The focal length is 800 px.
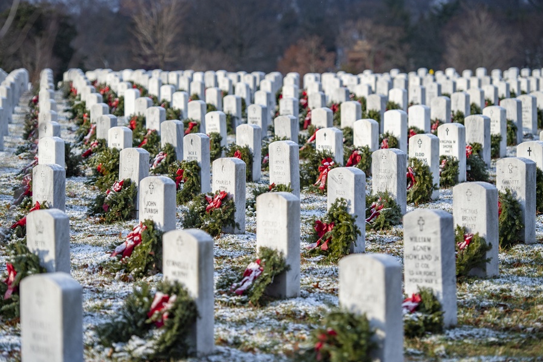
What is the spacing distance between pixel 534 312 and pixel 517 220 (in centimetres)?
267

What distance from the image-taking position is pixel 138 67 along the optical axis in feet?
156

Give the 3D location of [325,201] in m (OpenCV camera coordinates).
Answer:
(0.88, 0.34, 13.03)

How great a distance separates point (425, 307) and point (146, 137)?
992 cm

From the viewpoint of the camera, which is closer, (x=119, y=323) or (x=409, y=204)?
(x=119, y=323)

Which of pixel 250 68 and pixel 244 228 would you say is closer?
pixel 244 228

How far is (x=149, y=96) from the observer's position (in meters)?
24.5

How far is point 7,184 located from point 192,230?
837 cm

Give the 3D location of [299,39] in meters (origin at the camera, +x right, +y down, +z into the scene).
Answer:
(1.89, -9.63, 54.09)

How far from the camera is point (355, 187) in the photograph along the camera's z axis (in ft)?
32.0

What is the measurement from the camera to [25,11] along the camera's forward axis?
110ft

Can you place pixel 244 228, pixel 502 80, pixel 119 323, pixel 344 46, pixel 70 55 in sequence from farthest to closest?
pixel 344 46 > pixel 70 55 > pixel 502 80 > pixel 244 228 > pixel 119 323

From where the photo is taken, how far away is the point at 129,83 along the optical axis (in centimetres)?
2542

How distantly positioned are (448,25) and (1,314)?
4792 centimetres

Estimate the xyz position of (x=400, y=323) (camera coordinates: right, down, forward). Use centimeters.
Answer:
(99, 110, 614)

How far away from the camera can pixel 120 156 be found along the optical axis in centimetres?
1203

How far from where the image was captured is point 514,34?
46.8m

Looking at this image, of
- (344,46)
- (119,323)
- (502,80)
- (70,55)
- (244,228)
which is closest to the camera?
(119,323)

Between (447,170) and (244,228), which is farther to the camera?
(447,170)

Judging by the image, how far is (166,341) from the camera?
6.54 m

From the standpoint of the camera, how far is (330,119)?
1860cm

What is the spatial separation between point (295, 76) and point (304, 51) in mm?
15620

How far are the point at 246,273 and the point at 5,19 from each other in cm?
2552
